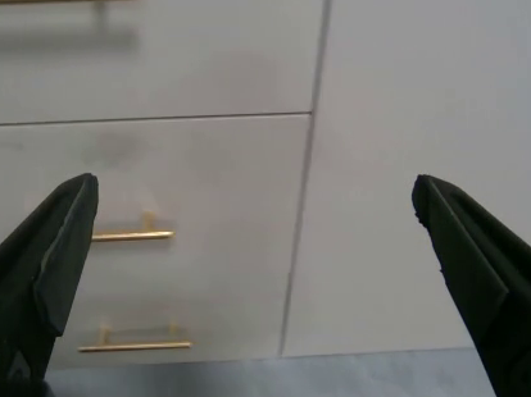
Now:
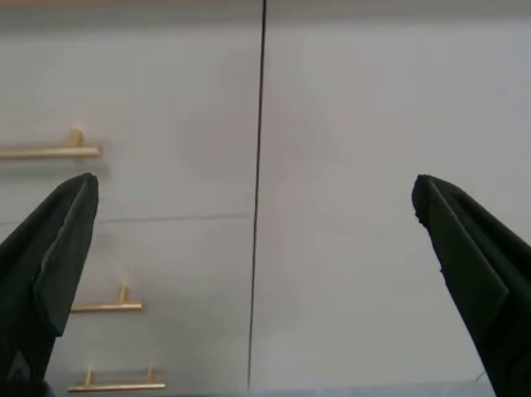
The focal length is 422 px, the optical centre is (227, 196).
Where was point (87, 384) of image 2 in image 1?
[101, 344]
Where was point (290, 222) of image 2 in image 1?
[351, 119]
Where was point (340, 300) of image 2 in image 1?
[395, 235]
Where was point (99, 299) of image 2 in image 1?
[122, 227]
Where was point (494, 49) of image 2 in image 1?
out of view
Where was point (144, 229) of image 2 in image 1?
[176, 128]
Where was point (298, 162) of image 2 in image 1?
[371, 24]
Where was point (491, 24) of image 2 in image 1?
out of view
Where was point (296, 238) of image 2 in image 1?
[356, 144]
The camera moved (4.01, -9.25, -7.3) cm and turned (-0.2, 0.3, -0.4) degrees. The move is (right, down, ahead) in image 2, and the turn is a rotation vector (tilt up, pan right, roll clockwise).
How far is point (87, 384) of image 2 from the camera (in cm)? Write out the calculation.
Match in image 1: (101, 344)
Lens distortion: small
Without the rotation = (101, 344) rotated by (0.2, -0.3, 0.4) degrees = (98, 342)
Shift in y = 342 - 384 = -42 px
Pixels from centre = 342 - 196 = 146 px
Depth = (focal length * move down - pixels from centre * move ahead) / shift = (422 * (-9.25) - 146 * (-7.3)) / (-42) = (-3903.5 - (-1065.8)) / (-42) = -2837.7 / (-42) = 67.6 cm
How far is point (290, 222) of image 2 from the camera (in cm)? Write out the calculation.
Match in image 1: (351, 119)
Lens distortion: small
Without the rotation = (351, 119) rotated by (0.2, -0.3, 0.4) degrees = (349, 118)
Shift in y = 118 - 222 = -104 px
Pixels from centre = 118 - 196 = -78 px
Depth = (focal length * move down - pixels from centre * move ahead) / shift = (422 * (-9.25) - (-78) * (-7.3)) / (-104) = (-3903.5 - 569.4) / (-104) = -4472.9 / (-104) = 43.0 cm
